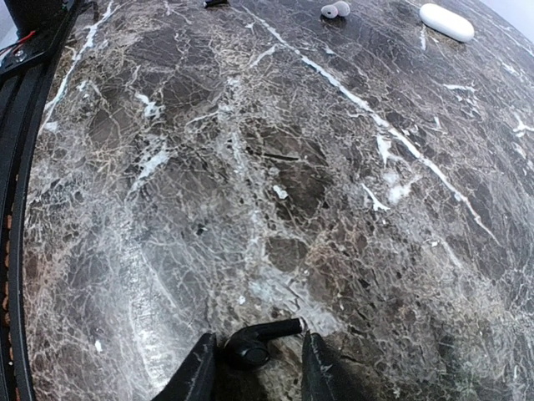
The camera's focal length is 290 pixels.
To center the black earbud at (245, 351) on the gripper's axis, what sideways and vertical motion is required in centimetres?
0.5 cm left, 0.0 cm down
